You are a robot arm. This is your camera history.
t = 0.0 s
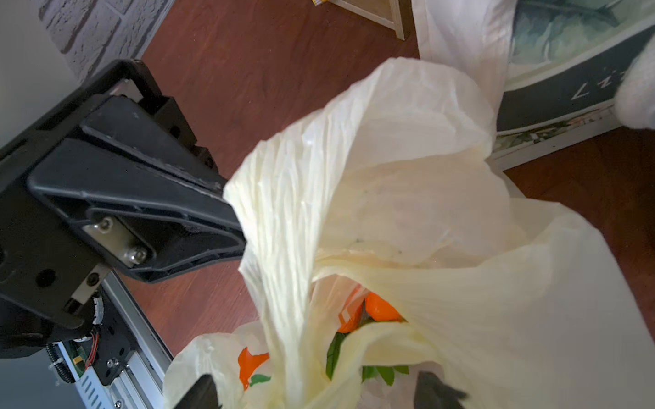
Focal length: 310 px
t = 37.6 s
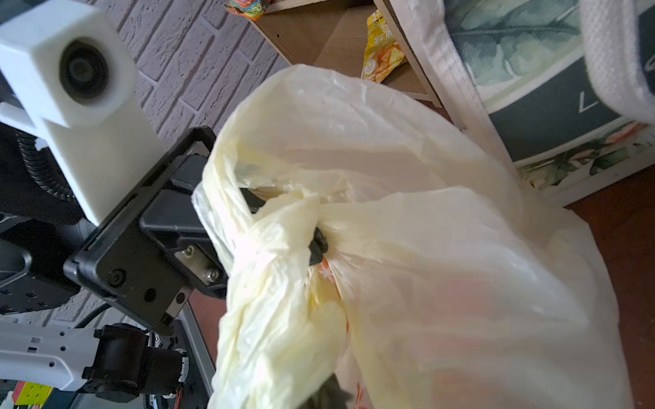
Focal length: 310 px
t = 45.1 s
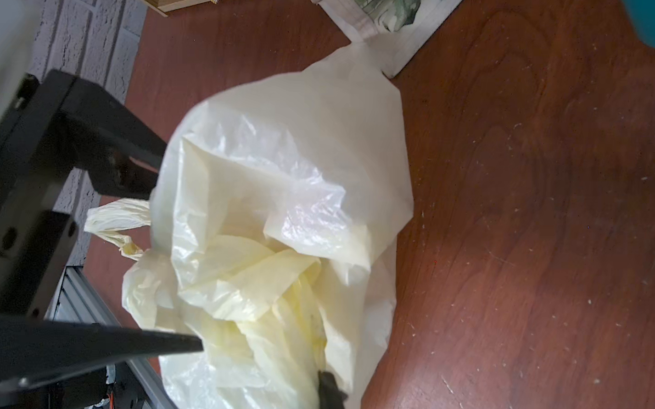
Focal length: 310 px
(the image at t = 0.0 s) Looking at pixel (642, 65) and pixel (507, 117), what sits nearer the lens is pixel (642, 65).
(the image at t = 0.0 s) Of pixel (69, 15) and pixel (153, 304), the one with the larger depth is pixel (69, 15).
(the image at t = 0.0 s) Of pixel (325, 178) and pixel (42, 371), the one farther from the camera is pixel (42, 371).
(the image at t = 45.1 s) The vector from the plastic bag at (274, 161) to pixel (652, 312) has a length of 0.19 m.
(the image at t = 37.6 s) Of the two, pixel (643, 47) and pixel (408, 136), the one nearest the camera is pixel (408, 136).
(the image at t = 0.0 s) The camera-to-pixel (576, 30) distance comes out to 0.15 m.
